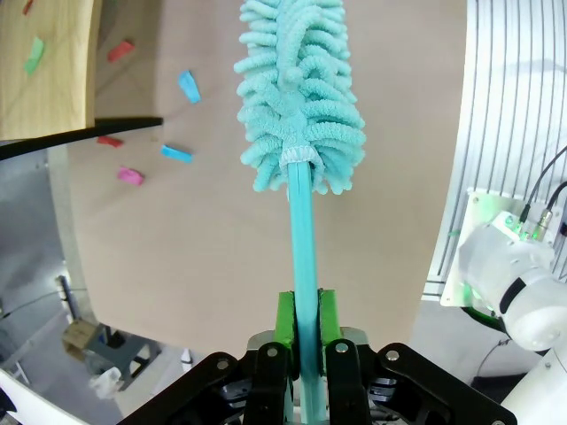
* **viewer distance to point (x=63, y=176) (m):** 1.509
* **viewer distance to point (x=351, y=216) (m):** 0.423
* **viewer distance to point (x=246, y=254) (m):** 0.463
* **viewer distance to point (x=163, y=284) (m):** 0.505
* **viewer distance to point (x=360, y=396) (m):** 0.079
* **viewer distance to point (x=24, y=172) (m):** 1.543
